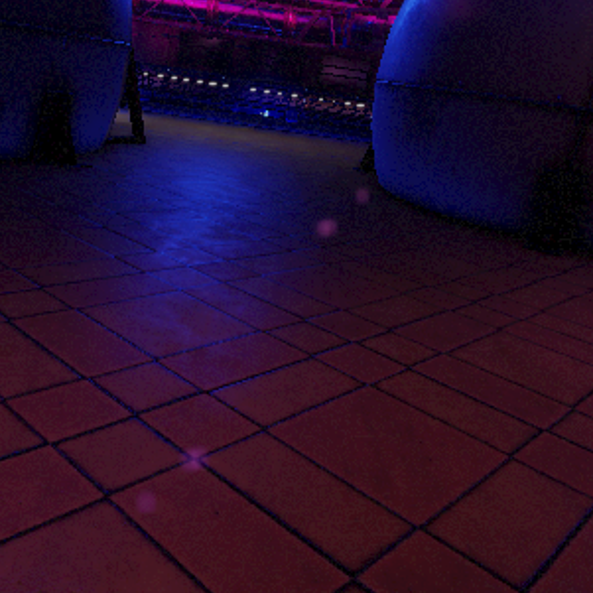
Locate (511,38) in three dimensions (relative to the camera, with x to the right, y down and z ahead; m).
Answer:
(2.69, -3.23, 8.27)

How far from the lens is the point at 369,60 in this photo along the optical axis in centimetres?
4619

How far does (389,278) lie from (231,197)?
10.7 ft

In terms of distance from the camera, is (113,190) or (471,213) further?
(471,213)

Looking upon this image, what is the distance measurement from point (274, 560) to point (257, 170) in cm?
946

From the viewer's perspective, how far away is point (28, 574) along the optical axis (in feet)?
6.47

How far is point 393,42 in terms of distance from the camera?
10.4 m

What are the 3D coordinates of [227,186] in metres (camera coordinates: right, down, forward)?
(-1.02, -1.58, 9.23)

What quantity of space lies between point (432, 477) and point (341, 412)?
2.06 ft

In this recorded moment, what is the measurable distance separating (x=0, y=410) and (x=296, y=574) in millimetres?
1586

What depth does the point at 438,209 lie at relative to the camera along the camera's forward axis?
971cm

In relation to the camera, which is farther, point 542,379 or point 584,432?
point 542,379

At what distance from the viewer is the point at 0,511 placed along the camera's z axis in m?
2.22

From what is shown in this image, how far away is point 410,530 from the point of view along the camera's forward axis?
250 cm

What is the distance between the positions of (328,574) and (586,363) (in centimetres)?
314

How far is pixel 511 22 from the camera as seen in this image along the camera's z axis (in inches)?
326

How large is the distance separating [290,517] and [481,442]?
4.19 feet

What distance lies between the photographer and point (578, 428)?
3598 millimetres

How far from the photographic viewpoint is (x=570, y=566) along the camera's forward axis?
246 centimetres

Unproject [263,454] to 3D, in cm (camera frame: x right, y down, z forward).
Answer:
(-16, 73, 285)

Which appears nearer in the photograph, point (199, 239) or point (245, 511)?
point (245, 511)

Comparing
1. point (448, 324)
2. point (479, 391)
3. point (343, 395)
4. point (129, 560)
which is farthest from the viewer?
point (448, 324)

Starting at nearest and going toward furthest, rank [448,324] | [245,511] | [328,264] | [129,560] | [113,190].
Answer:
[129,560], [245,511], [448,324], [328,264], [113,190]
